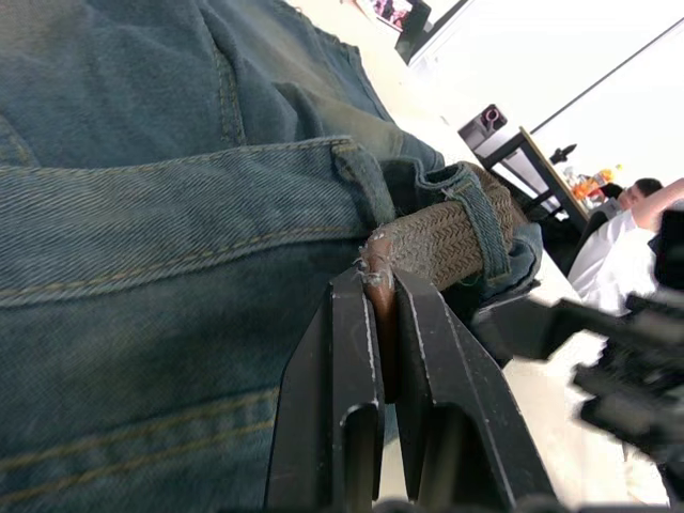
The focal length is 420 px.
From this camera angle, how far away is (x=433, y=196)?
157mm

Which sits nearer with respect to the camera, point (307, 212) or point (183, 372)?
point (183, 372)

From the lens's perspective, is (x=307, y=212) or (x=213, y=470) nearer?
(x=213, y=470)

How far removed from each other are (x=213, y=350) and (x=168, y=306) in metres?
0.018

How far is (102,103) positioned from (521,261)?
172mm

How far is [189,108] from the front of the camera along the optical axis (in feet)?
0.603

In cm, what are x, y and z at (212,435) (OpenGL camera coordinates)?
(-3.5, -4.9, -11.3)

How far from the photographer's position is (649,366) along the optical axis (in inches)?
5.72

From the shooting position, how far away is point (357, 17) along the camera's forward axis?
62.9 centimetres

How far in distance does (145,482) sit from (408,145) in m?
0.304

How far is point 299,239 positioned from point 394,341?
0.071 metres

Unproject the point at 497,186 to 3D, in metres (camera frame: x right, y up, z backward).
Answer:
(0.063, 0.027, -0.168)

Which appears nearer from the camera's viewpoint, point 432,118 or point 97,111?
point 97,111

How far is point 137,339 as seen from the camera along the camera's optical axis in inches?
4.37

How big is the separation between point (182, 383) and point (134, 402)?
1.2cm

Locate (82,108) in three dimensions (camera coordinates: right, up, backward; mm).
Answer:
(-89, 50, -145)

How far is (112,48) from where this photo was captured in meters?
0.169

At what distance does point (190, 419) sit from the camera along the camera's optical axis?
0.111m

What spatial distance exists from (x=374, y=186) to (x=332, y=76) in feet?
0.838

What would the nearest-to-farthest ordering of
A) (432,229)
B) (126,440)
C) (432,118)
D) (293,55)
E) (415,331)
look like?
(415,331)
(126,440)
(432,229)
(293,55)
(432,118)

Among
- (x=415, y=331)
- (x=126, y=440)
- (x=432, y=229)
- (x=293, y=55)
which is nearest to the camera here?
(x=415, y=331)

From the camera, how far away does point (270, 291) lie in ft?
0.450

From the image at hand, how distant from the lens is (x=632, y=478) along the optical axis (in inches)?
13.14
